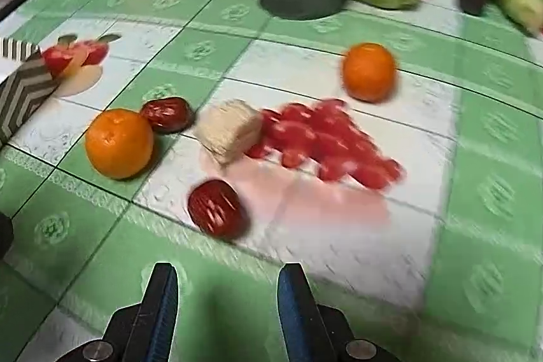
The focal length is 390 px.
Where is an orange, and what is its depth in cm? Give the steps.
Pixel: (120, 137)
Edge pixels: (119, 109), (119, 179)
Apparent size = 179 - 109 = 70 px
Actual size: about 3.4 cm
Depth = focal length * actual size / apparent size = 390 * 3.4 / 70 = 18.9 cm
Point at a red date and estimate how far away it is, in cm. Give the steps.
Pixel: (216, 208)
Edge pixels: (202, 182), (230, 239)
Apparent size = sqrt((230 - 202)^2 + (239 - 182)^2) = 64 px
Actual size: about 2.6 cm
Depth = focal length * actual size / apparent size = 390 * 2.6 / 64 = 15.8 cm
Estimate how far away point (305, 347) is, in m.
0.08
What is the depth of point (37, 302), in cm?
15.7
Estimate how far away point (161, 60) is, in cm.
25.6
